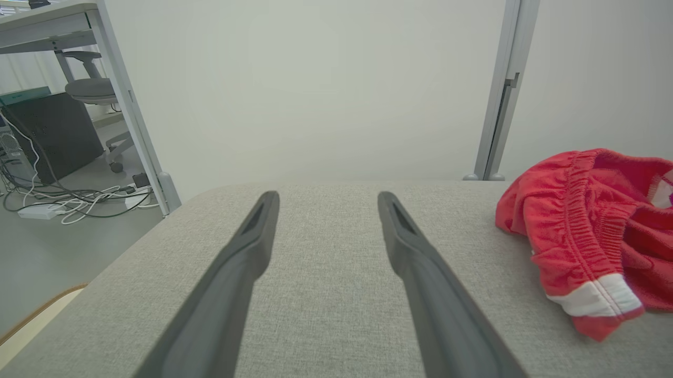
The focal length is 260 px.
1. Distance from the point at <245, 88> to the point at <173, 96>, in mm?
223 mm
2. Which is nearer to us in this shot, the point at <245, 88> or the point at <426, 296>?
The point at <426, 296> is closer.
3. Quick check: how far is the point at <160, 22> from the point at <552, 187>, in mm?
roughly 860 mm
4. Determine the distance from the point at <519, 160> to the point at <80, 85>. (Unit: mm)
~2106 mm
